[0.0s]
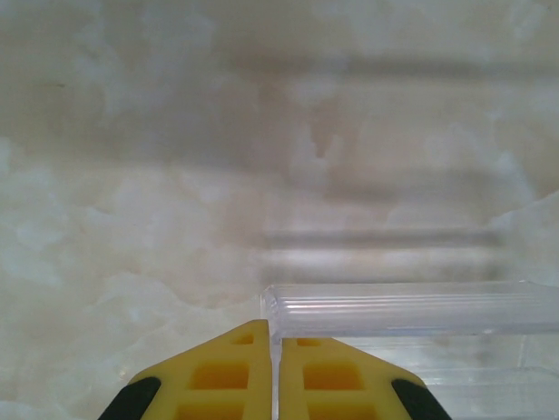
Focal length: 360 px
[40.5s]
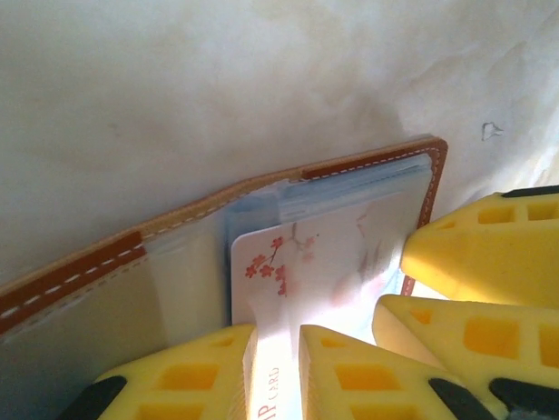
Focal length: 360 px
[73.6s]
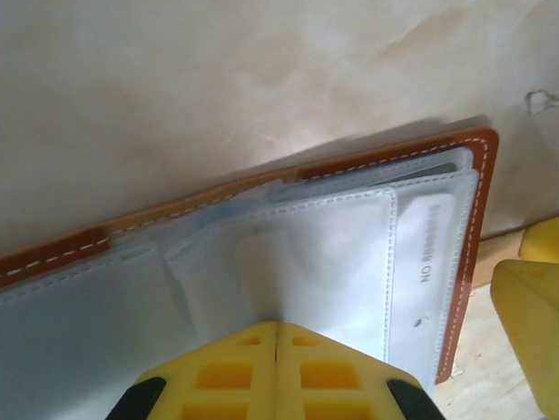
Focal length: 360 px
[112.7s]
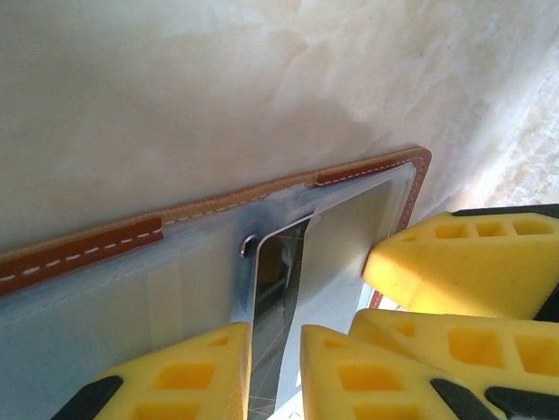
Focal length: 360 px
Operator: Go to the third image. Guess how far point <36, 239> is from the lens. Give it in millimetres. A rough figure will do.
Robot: 70
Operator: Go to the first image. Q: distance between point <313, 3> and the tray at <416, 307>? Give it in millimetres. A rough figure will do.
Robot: 131
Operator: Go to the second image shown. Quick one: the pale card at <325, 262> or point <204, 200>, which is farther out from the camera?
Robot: pale card at <325, 262>
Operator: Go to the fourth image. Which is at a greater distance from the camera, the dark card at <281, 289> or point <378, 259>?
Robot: point <378, 259>
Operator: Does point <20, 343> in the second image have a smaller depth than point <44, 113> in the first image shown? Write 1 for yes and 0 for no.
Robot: 1
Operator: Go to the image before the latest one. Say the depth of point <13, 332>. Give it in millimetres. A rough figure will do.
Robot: 71
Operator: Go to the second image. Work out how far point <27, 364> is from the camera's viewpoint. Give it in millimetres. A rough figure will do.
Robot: 66
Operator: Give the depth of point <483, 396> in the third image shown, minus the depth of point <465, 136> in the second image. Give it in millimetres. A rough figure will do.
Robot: 54
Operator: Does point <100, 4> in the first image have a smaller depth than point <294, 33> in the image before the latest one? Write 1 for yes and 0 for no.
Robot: 0
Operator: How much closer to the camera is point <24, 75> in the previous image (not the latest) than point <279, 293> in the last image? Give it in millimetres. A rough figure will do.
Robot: 43
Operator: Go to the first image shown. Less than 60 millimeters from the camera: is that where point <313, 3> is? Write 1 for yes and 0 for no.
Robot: 0
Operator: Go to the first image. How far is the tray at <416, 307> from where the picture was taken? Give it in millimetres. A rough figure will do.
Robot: 157
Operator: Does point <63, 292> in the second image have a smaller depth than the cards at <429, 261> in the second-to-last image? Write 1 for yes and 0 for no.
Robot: 1
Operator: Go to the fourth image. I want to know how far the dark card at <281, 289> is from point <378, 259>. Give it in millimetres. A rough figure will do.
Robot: 43
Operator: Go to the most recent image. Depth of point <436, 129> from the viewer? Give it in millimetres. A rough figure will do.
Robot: 130
